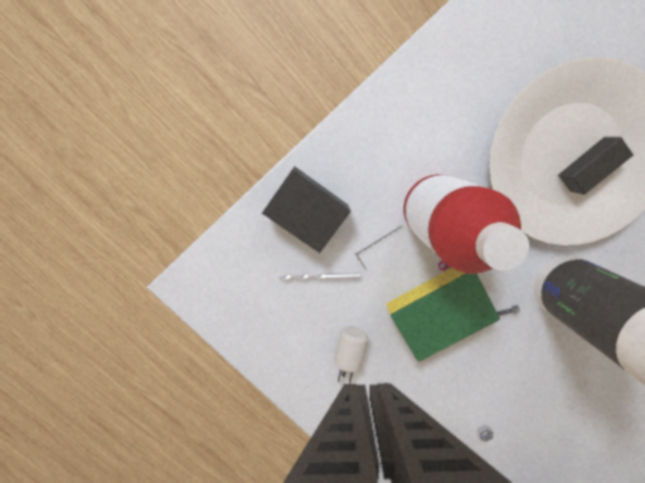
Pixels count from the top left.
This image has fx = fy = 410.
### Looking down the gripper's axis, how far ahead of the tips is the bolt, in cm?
Around 32.5 cm.

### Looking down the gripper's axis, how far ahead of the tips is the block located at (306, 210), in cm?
Around 29.0 cm.

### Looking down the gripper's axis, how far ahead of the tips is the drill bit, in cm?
Around 32.5 cm.

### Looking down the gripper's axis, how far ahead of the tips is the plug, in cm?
Around 29.7 cm.

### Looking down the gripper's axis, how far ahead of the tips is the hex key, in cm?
Around 32.9 cm.

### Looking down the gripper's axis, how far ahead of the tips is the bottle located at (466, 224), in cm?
Around 19.7 cm.

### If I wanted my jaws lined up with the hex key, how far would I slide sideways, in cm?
4.5 cm right.

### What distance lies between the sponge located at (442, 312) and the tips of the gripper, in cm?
Around 34.0 cm.

